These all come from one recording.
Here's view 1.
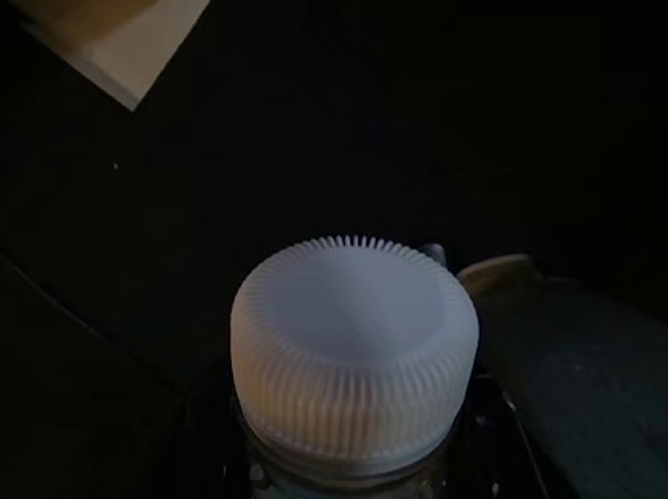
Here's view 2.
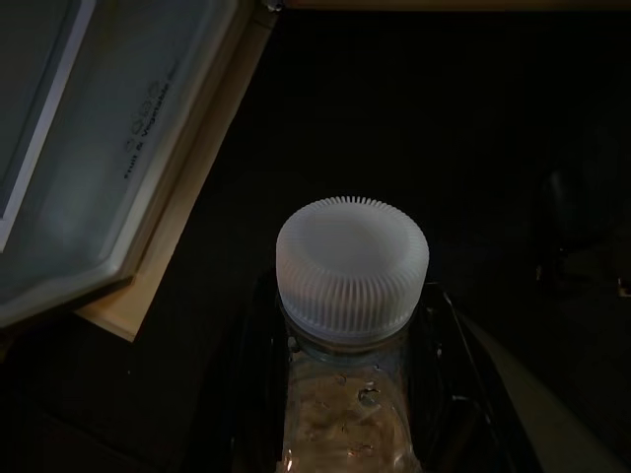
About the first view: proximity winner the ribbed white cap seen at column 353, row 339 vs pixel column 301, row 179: the ribbed white cap seen at column 353, row 339
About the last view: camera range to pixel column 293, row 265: 6.9 centimetres
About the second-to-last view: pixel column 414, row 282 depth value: 7.9 centimetres
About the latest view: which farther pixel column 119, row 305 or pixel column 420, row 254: pixel column 119, row 305
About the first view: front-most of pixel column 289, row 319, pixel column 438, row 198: pixel column 289, row 319
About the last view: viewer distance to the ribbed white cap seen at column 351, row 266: 6.8 centimetres
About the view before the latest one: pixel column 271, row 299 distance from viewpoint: 7.5 centimetres
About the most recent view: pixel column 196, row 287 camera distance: 62.0 centimetres
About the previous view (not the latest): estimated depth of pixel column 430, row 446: 7.3 centimetres
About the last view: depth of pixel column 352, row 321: 6.7 centimetres
